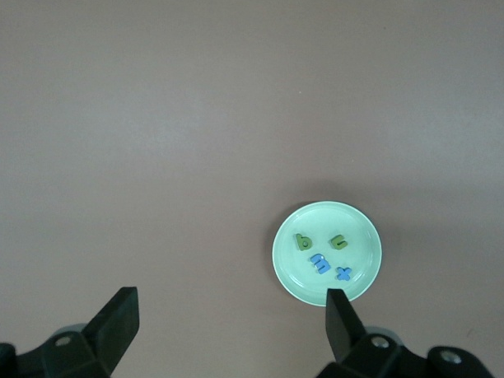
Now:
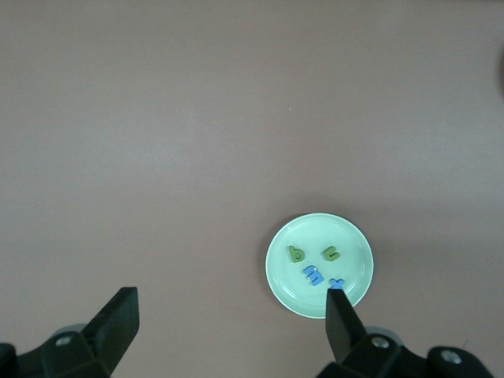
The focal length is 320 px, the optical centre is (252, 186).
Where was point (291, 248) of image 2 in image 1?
[298, 236]
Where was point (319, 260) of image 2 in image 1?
[326, 248]
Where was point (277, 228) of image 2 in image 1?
[284, 216]
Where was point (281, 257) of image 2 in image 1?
[288, 245]
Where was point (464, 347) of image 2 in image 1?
[470, 336]
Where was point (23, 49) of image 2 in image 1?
[19, 25]
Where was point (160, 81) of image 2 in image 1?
[164, 61]
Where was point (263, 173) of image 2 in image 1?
[271, 159]
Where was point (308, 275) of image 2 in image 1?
[315, 263]
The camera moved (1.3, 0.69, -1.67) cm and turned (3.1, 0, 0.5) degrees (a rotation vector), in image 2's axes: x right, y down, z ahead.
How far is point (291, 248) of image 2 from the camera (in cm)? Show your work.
Match in image 1: (298, 236)
Lens distortion: small
Corrected for the turn = (298, 236) rotated by (-3.1, 0, -0.5) degrees = (299, 253)
Disparity in x = 299 - 291 = 8 px, too small to triangulate
Estimated depth: about 61.4 cm
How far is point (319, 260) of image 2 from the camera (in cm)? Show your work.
Match in image 1: (326, 248)
Lens distortion: small
Corrected for the turn = (326, 248) rotated by (-3.1, 0, -0.5) degrees = (328, 266)
Disparity in x = 328 - 319 = 9 px, too small to triangulate
Estimated depth: about 61.6 cm
